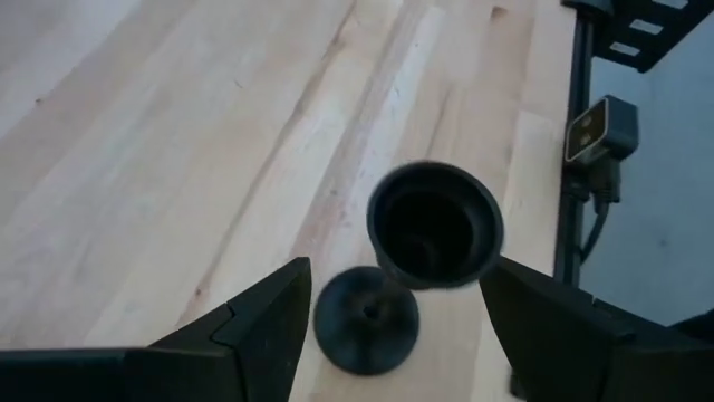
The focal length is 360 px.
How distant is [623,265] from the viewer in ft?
3.906

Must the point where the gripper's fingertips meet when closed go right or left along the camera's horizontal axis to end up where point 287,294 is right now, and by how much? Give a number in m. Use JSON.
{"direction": "left", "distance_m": 0.027}

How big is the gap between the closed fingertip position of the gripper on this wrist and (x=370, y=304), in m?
0.126

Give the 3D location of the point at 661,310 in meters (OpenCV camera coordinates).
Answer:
(0.958, 0.336, 1.135)

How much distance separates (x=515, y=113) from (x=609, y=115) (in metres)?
0.078

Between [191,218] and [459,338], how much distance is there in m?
0.203

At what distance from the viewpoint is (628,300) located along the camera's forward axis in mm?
1138

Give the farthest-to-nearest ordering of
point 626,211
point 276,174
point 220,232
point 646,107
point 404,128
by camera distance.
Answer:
point 646,107 > point 626,211 > point 404,128 > point 276,174 > point 220,232

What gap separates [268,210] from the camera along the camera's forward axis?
26.5cm

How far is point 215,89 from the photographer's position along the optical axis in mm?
308

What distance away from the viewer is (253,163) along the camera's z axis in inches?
11.06

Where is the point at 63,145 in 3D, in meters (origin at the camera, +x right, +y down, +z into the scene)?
(-0.226, -0.045, 0.272)

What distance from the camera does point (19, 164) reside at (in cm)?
26.2

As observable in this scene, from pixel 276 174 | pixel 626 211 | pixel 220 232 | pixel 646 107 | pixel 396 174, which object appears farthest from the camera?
pixel 646 107

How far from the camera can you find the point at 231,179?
0.895 feet

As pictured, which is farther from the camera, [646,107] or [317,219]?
[646,107]

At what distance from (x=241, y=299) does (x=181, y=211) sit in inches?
8.24

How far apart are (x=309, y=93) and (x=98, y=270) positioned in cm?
20.7

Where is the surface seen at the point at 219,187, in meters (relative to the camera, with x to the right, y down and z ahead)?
(-0.105, -0.013, 0.269)

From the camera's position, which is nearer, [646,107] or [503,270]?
[503,270]

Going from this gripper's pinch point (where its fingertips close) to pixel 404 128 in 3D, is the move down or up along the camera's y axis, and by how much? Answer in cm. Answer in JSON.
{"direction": "up", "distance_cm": 8.4}

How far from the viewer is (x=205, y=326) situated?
0.214 feet

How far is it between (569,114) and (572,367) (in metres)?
0.331

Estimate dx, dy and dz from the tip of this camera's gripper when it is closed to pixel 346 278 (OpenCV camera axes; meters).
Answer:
(-0.019, 0.030, 0.132)

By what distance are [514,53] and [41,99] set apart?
0.426 m

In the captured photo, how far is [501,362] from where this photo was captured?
0.235 meters

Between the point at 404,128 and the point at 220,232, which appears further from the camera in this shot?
the point at 404,128
